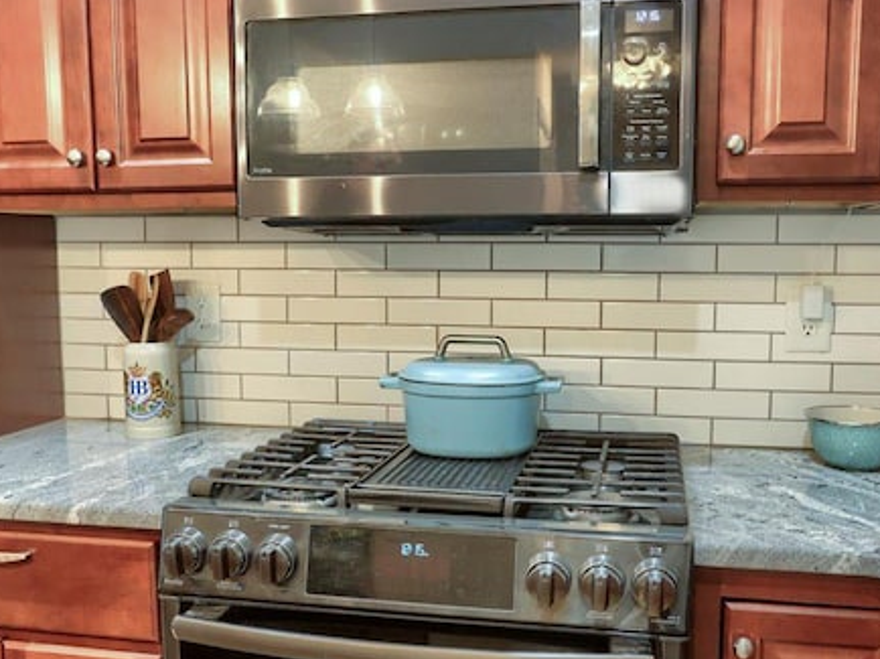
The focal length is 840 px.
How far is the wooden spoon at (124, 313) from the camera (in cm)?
184.2
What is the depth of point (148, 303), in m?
1.846
